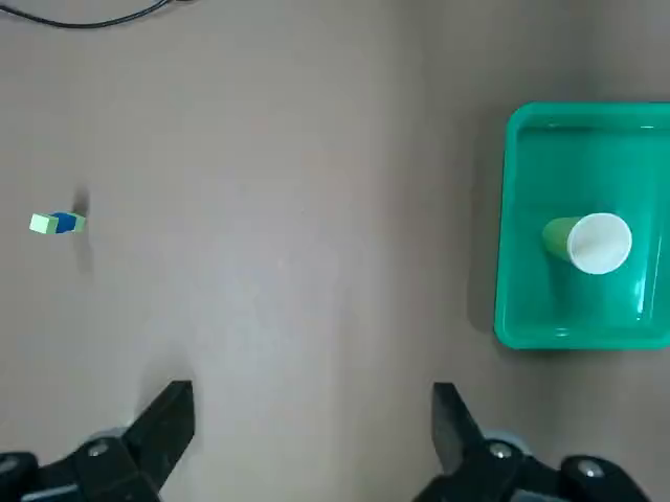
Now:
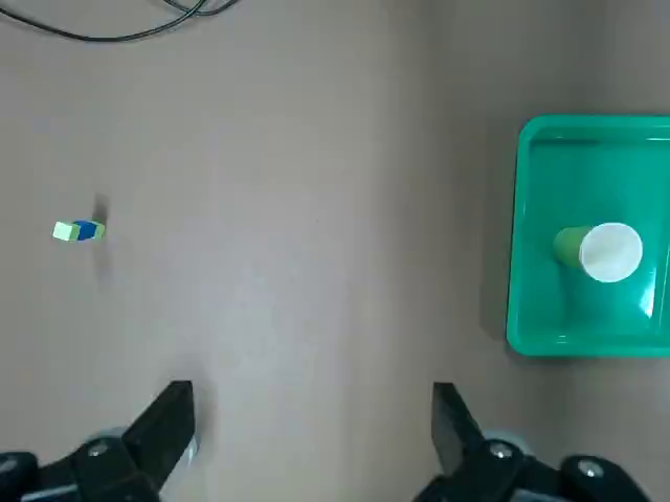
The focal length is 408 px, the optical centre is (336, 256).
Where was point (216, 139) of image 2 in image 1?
[197, 129]
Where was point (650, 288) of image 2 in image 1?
[641, 279]
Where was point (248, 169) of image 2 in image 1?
[230, 160]
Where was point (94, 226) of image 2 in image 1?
[74, 218]
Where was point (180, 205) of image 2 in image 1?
[162, 197]
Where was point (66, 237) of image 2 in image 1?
[43, 230]
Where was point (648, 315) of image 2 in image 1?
[639, 306]
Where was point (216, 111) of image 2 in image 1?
[196, 100]
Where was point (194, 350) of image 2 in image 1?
[178, 345]
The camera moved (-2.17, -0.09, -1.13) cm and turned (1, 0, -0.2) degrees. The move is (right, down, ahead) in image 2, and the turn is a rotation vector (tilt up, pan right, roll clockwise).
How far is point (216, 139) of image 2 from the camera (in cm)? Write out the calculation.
Match in image 1: (197, 129)
Lens distortion: small
Without the rotation = (197, 129) rotated by (-1, 0, 0.2) degrees = (198, 136)
Shift in x = 198 − 216 = -18 px
Pixels from centre = 198 − 336 = -138 px
Depth = (focal length × move right − pixels from centre × move ahead) / shift = (408 × (-2.17) − (-138) × (-1.13)) / (-18) = (-885.36 − 155.94) / (-18) = -1041.3 / (-18) = 57.8 cm
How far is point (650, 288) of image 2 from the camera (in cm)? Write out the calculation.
Match in image 1: (641, 279)
Lens distortion: small
Without the rotation = (641, 279) rotated by (-1, 0, 0.2) degrees = (641, 287)
Shift in x = 641 − 650 = -9 px, too small to triangulate
Estimated depth ≈ 58.8 cm
